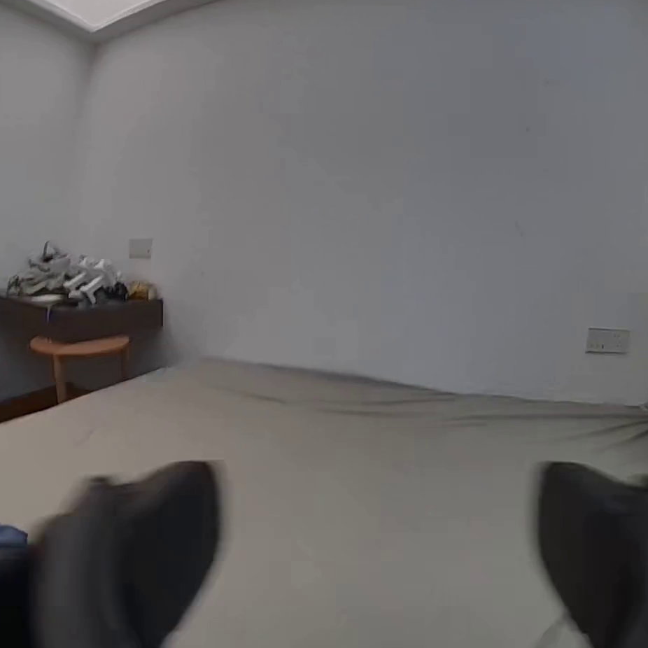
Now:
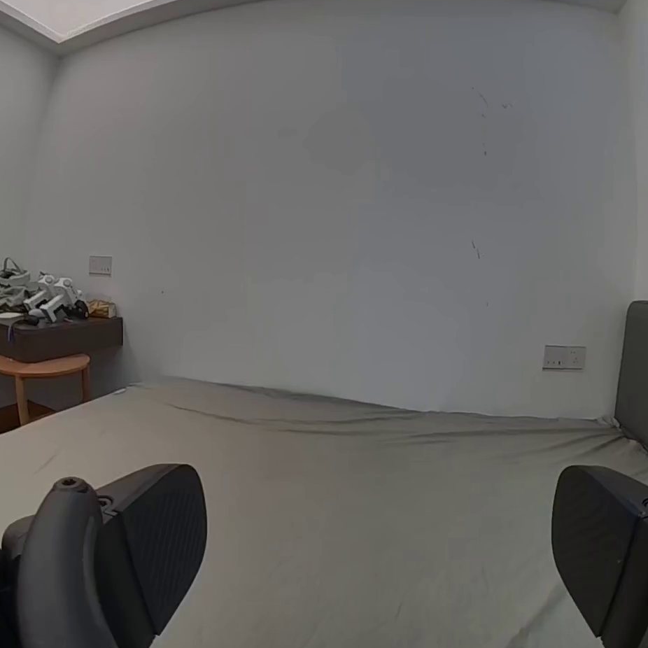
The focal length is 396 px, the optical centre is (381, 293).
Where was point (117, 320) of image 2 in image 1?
[157, 302]
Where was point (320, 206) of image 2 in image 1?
[361, 185]
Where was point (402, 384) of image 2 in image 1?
[442, 366]
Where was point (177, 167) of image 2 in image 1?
[215, 149]
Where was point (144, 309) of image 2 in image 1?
[184, 290]
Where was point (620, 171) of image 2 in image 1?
out of view
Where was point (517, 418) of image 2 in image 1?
[558, 403]
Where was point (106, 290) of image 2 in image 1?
[146, 271]
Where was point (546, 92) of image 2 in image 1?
[588, 69]
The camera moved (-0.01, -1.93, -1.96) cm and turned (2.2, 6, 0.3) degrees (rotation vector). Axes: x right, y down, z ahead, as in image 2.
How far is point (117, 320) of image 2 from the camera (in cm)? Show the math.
Same point in image 1: (157, 302)
Lens distortion: too large to triangulate
Estimated depth ≈ 163.7 cm
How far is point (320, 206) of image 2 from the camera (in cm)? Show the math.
Same point in image 1: (361, 185)
Lens distortion: small
Corrected for the turn = (361, 185) rotated by (-2.2, -6, -0.3) degrees = (319, 200)
Disparity in y = 200 − 206 = -6 px, too small to triangulate
Estimated depth ≈ 155.3 cm
